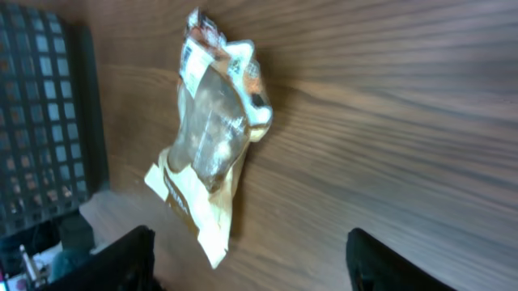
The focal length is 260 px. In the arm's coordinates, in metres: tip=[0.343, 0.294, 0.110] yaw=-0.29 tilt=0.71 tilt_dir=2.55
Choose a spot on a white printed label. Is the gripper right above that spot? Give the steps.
White printed label: at (197, 59)
Spot straight below the gripper: (363, 165)
Error right in the picture ≈ -0.140 m
Error up in the picture ≈ 0.074 m
Picture right, in the arm's axes = (cos(yaw), sin(yaw)) = (cos(-0.29), sin(-0.29)) = (0.958, -0.286)
Picture up, in the arm's axes = (-sin(yaw), cos(yaw)) = (0.286, 0.958)
Move = error right × picture right + error up × picture up = -0.140 × (0.958, -0.286) + 0.074 × (0.286, 0.958) = (-0.113, 0.111) m
Target = tip + move = (0.343, 0.294) + (-0.113, 0.111) = (0.230, 0.405) m
Length of the move = √((-0.113)² + 0.111²) = 0.158 m
Lined up (within 0.02 m)? 0.158 ≥ 0.02, so no
